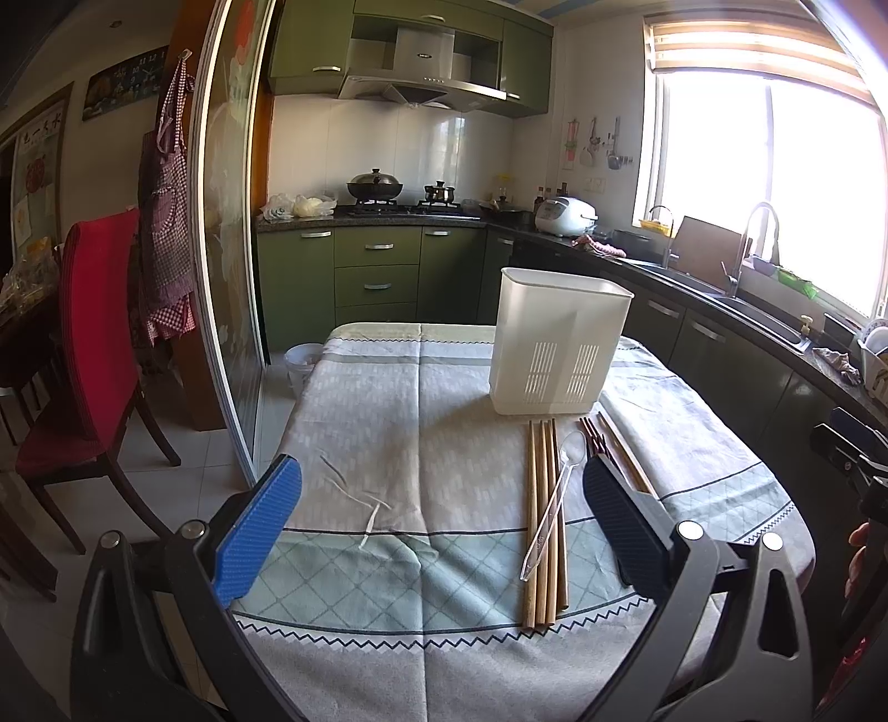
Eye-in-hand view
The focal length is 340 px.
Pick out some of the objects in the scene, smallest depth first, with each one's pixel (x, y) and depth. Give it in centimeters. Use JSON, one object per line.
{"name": "wooden chopstick", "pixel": [552, 600], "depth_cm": 19.0}
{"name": "wooden chopstick", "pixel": [563, 597], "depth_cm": 19.3}
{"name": "wooden chopstick", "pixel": [531, 591], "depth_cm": 19.8}
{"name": "wooden chopstick", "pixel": [642, 482], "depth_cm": 29.4}
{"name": "wooden chopstick", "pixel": [541, 466], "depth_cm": 31.6}
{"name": "clear plastic spoon", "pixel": [570, 460], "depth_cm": 32.9}
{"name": "white plastic container", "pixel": [557, 335], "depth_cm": 34.2}
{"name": "brown fork", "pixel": [596, 442], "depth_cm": 35.1}
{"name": "brown cutting board", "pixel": [701, 247], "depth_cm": 114.3}
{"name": "small cooking pot", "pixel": [636, 246], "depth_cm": 140.3}
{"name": "white rice cooker", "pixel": [559, 216], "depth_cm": 153.1}
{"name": "white trash bin", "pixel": [300, 360], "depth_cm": 159.1}
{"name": "small cooking pot", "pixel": [374, 185], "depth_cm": 168.0}
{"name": "small cooking pot", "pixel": [437, 193], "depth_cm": 192.8}

